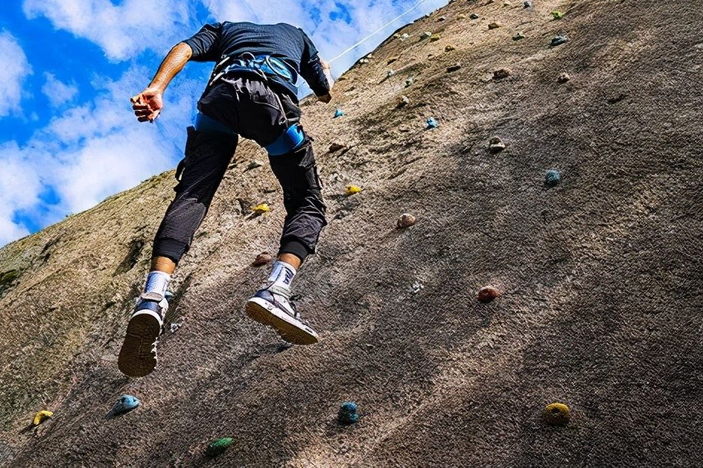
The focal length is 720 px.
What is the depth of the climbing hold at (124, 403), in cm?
511.3
